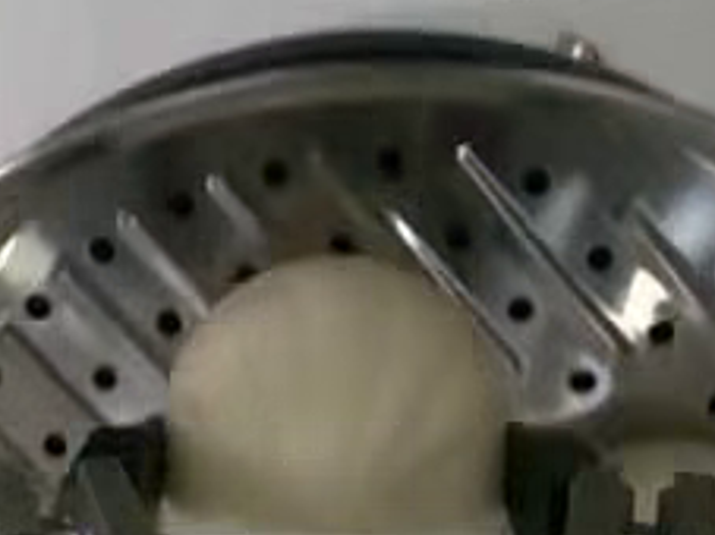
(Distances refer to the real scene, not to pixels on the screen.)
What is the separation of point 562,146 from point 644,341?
5.4 centimetres

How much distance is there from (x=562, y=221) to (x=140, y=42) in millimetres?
201

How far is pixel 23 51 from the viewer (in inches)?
15.26

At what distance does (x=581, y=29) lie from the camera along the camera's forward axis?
1.304ft

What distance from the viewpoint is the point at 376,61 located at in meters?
0.181

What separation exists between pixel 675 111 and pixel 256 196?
10.9 centimetres

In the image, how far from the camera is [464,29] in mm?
396

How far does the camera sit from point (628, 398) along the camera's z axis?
270mm

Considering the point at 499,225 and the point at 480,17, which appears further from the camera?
the point at 480,17

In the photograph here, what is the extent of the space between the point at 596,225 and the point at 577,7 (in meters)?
0.165

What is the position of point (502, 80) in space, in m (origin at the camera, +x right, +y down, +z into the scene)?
(0.025, -0.033, 0.183)

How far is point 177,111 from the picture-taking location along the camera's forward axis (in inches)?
7.15

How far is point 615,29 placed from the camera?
398mm

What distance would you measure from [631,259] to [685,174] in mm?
24

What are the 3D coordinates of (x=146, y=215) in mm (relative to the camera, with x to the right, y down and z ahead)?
(-52, -13, 255)

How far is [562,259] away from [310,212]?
0.063 metres

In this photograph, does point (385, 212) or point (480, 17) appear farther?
point (480, 17)

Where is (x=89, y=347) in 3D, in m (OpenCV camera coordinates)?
(-0.069, 0.020, 0.264)

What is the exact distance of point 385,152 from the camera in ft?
0.827

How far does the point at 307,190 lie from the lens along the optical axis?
25.4cm
